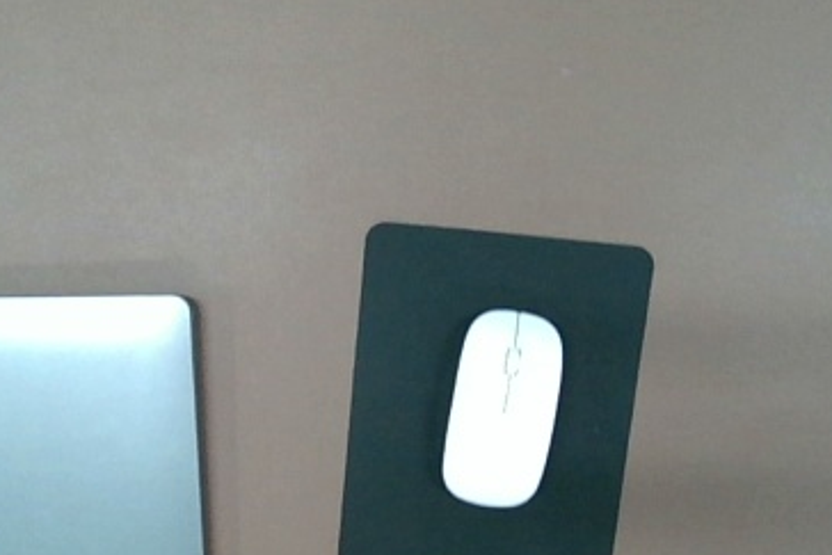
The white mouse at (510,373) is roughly 5.7 centimeters across.
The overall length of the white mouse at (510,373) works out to 11.3 centimeters.
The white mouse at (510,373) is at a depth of 49.2 centimeters.
